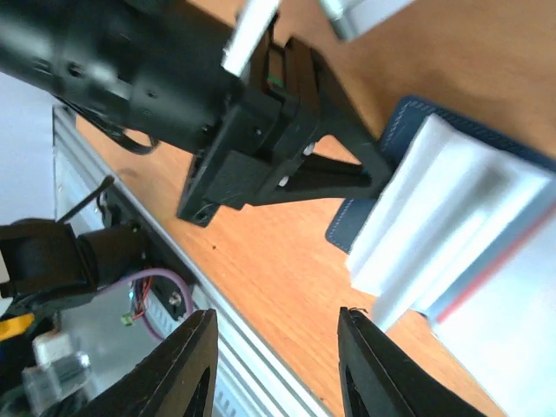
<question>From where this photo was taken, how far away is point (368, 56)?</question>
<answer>~7.4in</answer>
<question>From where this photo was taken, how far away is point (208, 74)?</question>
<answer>~4.8in</answer>
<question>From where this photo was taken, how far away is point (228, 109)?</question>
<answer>~4.6in</answer>
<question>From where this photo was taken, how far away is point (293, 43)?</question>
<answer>~5.7in</answer>
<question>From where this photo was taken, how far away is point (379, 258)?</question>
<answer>~6.9in</answer>
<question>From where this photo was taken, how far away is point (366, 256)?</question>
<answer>~7.0in</answer>
